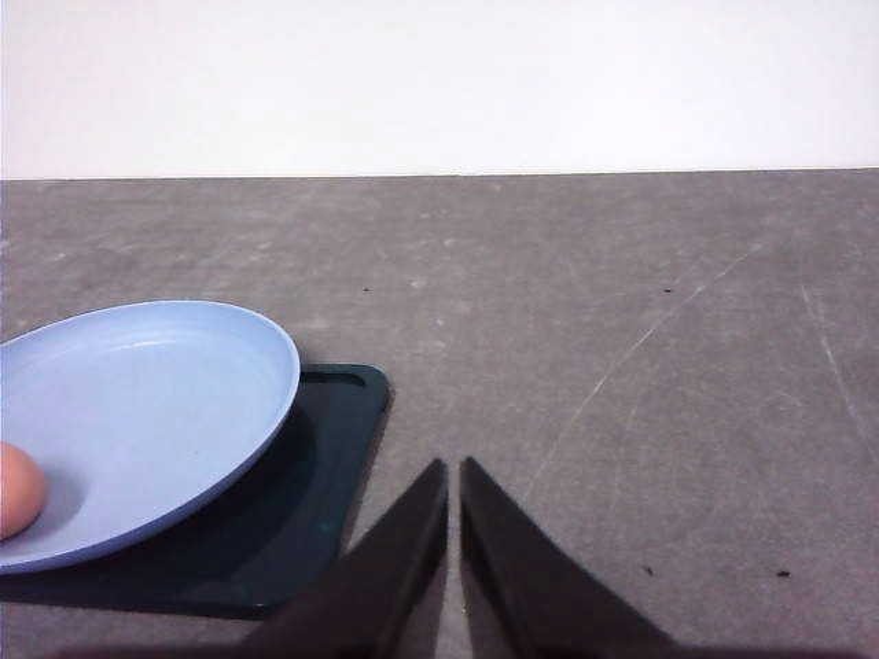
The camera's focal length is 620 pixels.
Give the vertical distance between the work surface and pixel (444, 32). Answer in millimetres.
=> 146 mm
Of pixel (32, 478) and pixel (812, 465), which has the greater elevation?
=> pixel (32, 478)
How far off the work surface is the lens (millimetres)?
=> 217 mm
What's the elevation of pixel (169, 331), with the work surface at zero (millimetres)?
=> 22 mm
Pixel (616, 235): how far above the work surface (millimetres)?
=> 0 mm
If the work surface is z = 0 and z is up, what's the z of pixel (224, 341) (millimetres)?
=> 20 mm
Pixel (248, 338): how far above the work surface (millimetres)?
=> 25 mm
